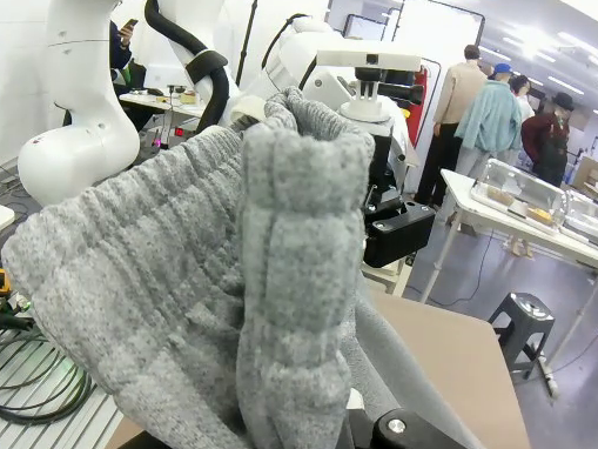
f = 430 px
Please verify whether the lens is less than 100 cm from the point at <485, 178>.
No
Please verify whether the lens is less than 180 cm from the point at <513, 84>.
No
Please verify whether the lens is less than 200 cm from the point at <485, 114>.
No
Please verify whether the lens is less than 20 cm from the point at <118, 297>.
Yes
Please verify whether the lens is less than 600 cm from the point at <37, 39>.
Yes
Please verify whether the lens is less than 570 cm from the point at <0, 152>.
Yes
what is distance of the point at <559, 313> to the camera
288 cm
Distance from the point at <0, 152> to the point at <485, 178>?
315 cm
